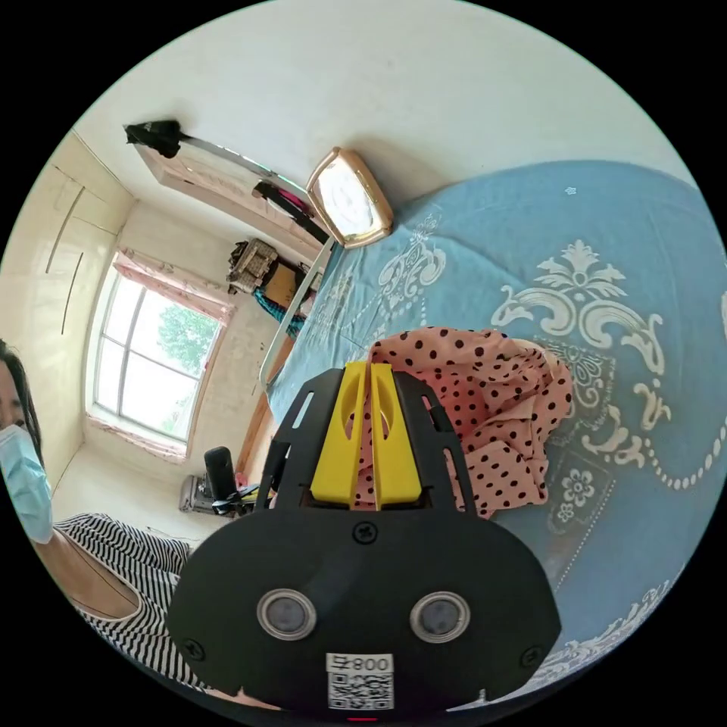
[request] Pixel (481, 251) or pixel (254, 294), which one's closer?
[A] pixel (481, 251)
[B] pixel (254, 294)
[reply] A
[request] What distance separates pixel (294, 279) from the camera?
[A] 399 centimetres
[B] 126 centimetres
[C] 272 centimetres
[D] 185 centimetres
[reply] C
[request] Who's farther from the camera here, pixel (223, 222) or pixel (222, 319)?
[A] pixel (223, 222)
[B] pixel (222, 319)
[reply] B
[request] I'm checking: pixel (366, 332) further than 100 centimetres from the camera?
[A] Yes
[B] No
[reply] B
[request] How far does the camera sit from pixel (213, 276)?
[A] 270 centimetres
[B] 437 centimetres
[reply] A
